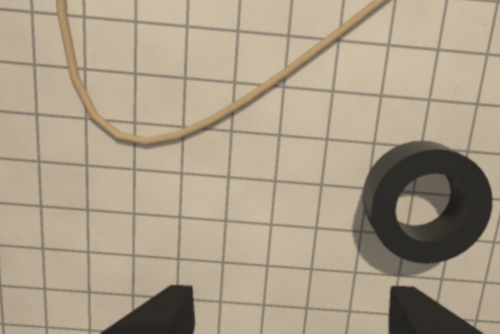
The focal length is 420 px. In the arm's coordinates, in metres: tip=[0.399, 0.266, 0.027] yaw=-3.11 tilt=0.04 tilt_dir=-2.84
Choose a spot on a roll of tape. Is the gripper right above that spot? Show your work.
Roll of tape: at (449, 225)
Where the gripper would land: (282, 199)
Offset right in the image: about 0.078 m
Offset up in the image: about -0.009 m
Image right, in the arm's axes = (cos(yaw), sin(yaw)) = (cos(-3.11), sin(-3.11)) = (-1.000, -0.032)
Image up, in the arm's axes = (-sin(yaw), cos(yaw)) = (0.032, -1.000)
Move = offset right * image right + offset up * image up = 0.078 * (-1.000, -0.032) + (-0.009) * (0.032, -1.000) = (-0.078, 0.007) m
Target = tip + move = (0.399, 0.266) + (-0.078, 0.007) = (0.321, 0.273) m
Distance to move = sqrt((-0.078)^2 + 0.007^2) = 0.078 m
Lined up (within 0.02 m)? 0.078 >= 0.02, so no
